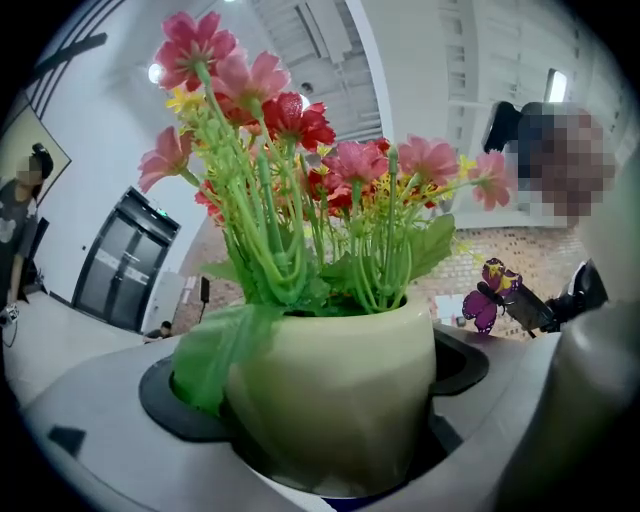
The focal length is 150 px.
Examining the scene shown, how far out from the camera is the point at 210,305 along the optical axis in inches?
87.82

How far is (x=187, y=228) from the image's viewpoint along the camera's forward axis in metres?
3.661

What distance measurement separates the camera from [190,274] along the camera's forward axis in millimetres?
2952

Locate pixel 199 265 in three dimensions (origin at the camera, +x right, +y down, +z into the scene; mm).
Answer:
(-2934, 241, 2963)

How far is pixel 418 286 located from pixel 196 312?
11.825ft

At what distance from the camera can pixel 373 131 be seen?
3.185 metres

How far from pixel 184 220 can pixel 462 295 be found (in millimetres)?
6267

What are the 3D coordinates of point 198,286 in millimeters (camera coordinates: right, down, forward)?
(-2656, 659, 2622)

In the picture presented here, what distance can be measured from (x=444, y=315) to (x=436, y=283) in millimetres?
328

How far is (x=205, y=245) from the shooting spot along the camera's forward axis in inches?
129.31

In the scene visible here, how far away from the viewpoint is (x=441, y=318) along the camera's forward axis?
1.157 metres

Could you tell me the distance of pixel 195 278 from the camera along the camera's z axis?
279.1 cm

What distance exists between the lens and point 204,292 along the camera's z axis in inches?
79.99

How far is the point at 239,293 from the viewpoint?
2.135m

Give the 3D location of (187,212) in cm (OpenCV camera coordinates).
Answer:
(-424.2, -132.4, 365.6)
